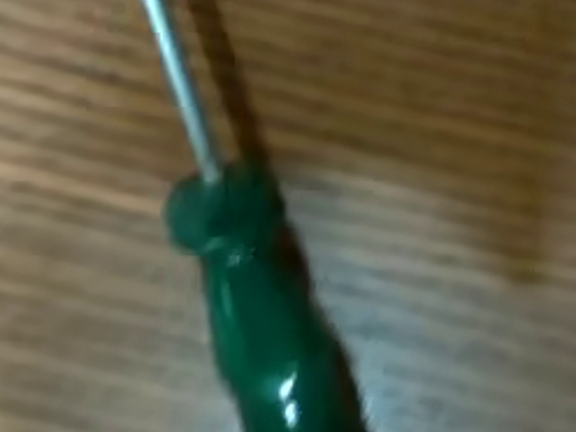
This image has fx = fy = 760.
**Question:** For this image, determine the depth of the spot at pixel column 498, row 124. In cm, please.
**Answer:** 10.8 centimetres.

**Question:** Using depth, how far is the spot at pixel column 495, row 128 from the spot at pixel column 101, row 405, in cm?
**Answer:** 7.3 centimetres.

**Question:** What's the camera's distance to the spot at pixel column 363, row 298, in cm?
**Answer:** 11.6 centimetres.

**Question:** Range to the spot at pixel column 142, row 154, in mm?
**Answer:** 104 millimetres.

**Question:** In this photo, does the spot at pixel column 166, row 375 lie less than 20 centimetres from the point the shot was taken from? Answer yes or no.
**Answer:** Yes.

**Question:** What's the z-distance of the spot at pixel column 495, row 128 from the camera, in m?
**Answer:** 0.108 metres.

